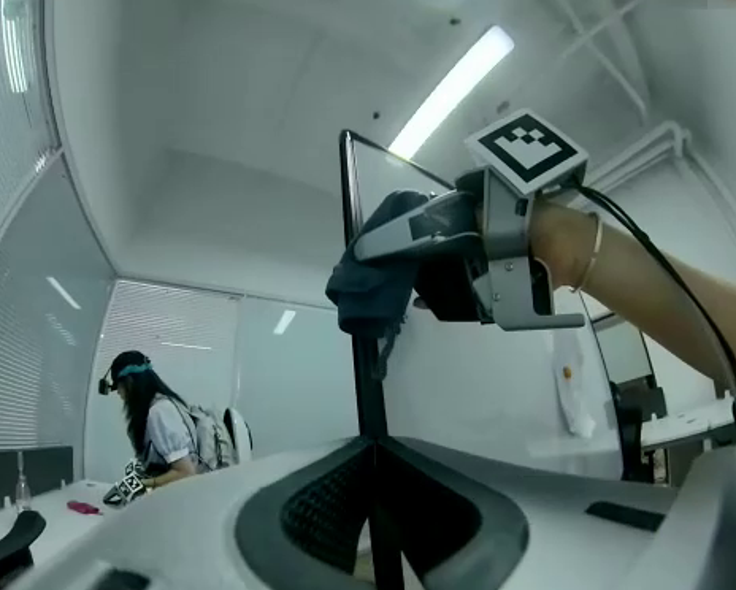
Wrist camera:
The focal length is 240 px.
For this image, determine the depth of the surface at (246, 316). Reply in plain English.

About 7 feet from the camera.

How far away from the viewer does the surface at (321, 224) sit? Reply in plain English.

9 feet, roughly.

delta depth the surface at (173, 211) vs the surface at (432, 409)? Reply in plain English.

Something like 6 feet.

